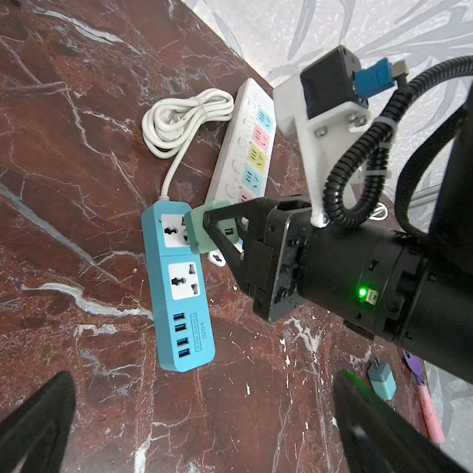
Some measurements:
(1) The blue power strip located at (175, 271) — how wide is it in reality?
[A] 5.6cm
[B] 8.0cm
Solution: A
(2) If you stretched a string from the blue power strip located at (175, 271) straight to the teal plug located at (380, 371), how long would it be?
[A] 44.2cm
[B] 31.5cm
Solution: A
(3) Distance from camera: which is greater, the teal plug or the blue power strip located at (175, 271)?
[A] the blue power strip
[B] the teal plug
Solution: B
